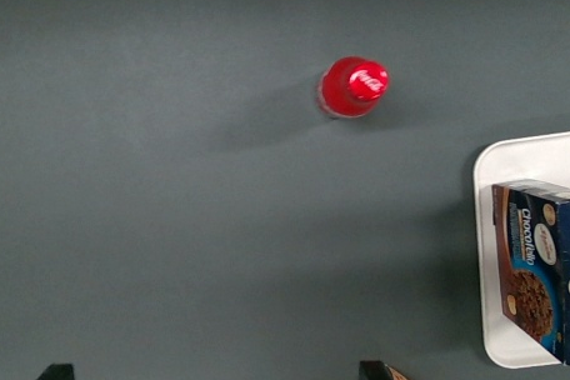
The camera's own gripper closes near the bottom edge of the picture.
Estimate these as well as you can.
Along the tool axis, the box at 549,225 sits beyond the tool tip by 0.234m.
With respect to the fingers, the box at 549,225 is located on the right.
